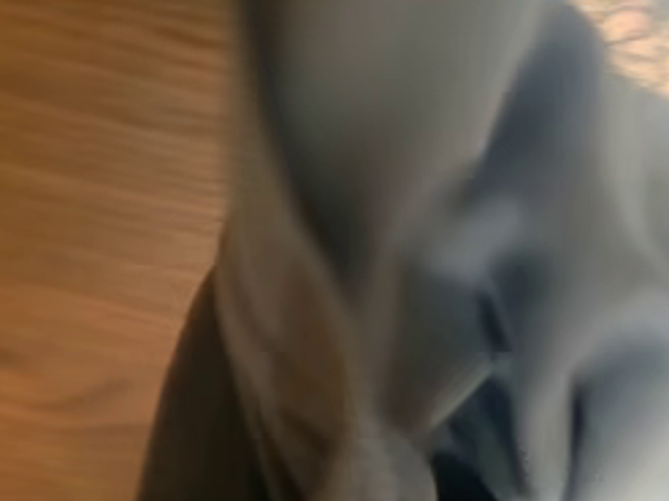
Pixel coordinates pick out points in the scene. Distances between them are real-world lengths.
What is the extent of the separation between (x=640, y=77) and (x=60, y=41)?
0.12 meters

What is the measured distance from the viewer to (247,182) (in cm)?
19.9

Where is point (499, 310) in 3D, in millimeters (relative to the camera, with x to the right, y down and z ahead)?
(37, 14, 204)

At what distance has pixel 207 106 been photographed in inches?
7.68

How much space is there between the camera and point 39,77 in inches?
7.65

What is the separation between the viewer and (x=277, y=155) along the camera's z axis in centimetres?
18.9

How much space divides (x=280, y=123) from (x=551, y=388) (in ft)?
0.30

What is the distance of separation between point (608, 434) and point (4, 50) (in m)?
0.17

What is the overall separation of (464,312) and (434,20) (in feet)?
0.22

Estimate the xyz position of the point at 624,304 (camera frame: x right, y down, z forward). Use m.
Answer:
(0.065, 0.013, 0.204)

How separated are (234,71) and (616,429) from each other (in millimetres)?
126

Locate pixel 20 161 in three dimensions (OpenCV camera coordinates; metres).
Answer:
(-0.076, -0.021, 0.208)

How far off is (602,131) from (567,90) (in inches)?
0.47

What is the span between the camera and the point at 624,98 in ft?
0.60

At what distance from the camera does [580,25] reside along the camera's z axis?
0.17 m

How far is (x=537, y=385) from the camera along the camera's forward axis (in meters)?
0.21

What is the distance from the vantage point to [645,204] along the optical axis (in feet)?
0.64

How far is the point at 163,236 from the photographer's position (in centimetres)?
21.8
